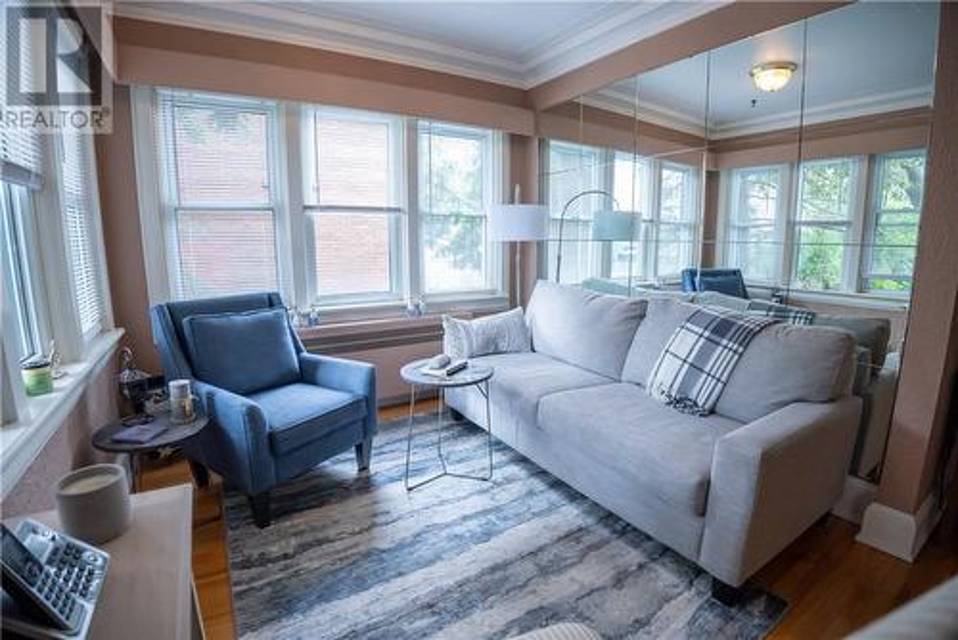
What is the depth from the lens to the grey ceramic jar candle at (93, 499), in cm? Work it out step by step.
Opposite edges: (95, 464), (95, 545)
Physical span across the view ≈ 17.6 cm
Span in pixels = 545 - 464 = 81 px
Focal length ≈ 490 px
Distance from the camera = focal length · physical span / span in pixels = 490 · 17.6 / 81 = 106.5 cm
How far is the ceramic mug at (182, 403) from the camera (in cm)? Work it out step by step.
Opposite edges: (180, 379), (182, 422)
Physical span across the view ≈ 18.9 cm
Span in pixels = √((182 - 180)² + (422 - 379)²) = 43 px
Distance from the camera = focal length · physical span / span in pixels = 490 · 18.9 / 43 = 215.4 cm
